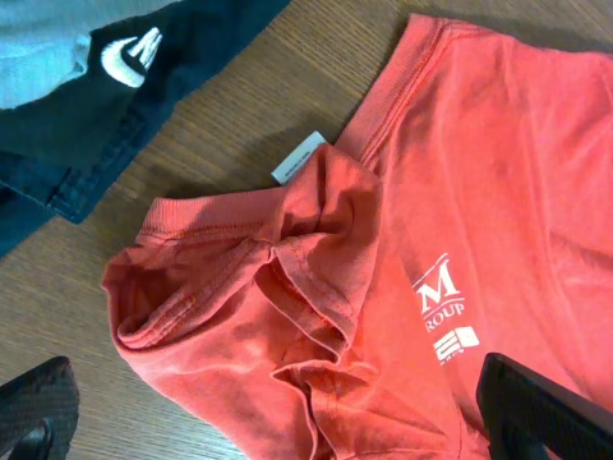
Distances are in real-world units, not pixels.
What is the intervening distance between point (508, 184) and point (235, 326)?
184 millimetres

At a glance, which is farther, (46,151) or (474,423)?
(474,423)

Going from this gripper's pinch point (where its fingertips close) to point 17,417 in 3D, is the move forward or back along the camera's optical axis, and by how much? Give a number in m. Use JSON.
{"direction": "back", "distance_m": 0.024}

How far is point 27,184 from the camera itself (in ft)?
0.49

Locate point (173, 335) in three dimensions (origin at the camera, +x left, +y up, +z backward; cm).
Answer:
(5.7, -4.5, -17.2)

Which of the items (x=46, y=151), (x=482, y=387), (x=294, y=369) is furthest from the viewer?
(x=294, y=369)

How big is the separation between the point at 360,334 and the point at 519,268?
123 mm

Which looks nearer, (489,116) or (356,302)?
(356,302)

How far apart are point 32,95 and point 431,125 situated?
0.19 meters

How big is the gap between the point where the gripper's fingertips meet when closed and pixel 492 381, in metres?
0.05

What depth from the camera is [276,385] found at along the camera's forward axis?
224 mm

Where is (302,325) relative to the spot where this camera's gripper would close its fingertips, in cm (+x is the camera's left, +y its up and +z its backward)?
(-0.5, -0.8, -9.0)

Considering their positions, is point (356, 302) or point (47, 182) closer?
point (47, 182)

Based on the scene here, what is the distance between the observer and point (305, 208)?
0.660ft

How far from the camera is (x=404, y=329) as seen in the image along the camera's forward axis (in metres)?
0.24

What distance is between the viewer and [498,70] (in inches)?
9.41

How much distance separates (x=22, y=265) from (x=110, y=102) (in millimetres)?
91

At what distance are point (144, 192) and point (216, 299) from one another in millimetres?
62

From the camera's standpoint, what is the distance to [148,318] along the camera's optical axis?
16.8 centimetres

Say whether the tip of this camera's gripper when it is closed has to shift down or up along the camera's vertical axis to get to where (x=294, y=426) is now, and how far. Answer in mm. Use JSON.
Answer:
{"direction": "down", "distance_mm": 75}

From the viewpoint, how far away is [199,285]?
182mm

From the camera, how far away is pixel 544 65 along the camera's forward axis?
24.8 centimetres

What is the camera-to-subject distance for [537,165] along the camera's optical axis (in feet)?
0.85

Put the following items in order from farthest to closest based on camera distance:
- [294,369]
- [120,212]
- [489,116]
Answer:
[489,116] → [294,369] → [120,212]

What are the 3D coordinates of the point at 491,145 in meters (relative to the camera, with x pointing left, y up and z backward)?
(-0.108, 0.050, -0.251)

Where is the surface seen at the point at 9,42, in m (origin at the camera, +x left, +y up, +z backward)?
(0.080, 0.051, -0.106)

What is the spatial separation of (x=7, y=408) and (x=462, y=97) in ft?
0.80
